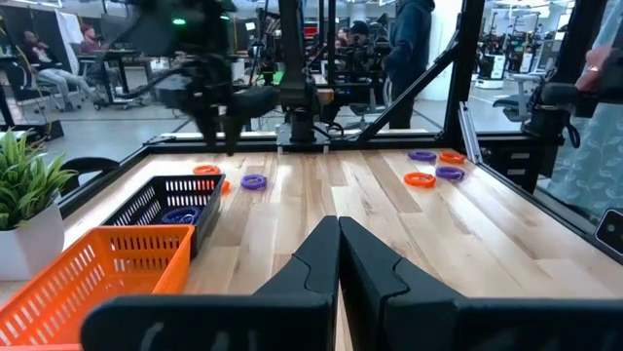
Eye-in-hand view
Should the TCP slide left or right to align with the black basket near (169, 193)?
left
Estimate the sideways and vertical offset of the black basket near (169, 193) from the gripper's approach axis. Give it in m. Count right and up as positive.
[-0.236, -0.133]
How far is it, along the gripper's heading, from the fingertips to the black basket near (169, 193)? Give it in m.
0.353
